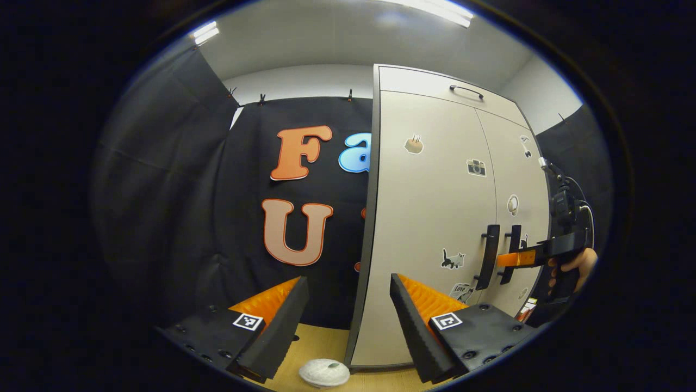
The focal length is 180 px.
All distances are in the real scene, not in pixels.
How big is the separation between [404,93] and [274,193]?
65.0cm

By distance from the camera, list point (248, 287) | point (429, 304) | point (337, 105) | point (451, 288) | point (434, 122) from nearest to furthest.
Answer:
point (429, 304)
point (451, 288)
point (434, 122)
point (248, 287)
point (337, 105)

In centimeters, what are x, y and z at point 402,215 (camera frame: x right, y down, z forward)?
(9.1, 3.3, 27.6)

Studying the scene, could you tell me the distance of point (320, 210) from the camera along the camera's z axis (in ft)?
2.240

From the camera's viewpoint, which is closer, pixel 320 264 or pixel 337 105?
pixel 320 264

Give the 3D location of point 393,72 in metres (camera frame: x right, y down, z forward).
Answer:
(0.129, -0.399, 0.352)

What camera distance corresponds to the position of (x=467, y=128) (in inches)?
11.54

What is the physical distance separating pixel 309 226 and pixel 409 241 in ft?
1.597

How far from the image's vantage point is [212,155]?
592 mm

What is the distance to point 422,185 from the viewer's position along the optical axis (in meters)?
0.282

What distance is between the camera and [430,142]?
0.972 feet

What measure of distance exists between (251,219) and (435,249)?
0.735 meters

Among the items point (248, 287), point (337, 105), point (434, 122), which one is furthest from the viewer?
point (337, 105)

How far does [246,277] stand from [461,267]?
2.804ft

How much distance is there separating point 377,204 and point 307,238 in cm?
48.0

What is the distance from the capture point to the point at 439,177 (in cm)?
28.2

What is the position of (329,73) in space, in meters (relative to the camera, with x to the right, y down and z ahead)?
(-0.164, -1.252, 1.150)

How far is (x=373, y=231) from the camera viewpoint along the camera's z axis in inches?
10.89

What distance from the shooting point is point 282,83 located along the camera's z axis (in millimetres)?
1154

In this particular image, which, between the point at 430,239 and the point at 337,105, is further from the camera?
the point at 337,105

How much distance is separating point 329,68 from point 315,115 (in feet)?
3.202

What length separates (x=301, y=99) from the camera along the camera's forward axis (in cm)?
83.5

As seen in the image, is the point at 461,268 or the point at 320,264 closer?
the point at 461,268
